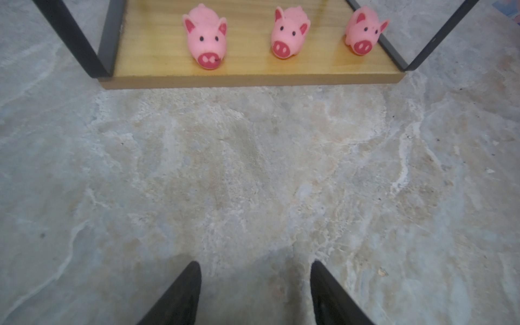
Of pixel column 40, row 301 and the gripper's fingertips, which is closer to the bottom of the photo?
pixel column 40, row 301
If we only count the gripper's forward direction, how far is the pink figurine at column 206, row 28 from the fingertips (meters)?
0.103
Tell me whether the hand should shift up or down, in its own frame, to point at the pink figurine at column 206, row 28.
up
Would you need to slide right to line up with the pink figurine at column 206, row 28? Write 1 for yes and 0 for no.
0
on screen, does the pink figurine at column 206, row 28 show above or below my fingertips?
above
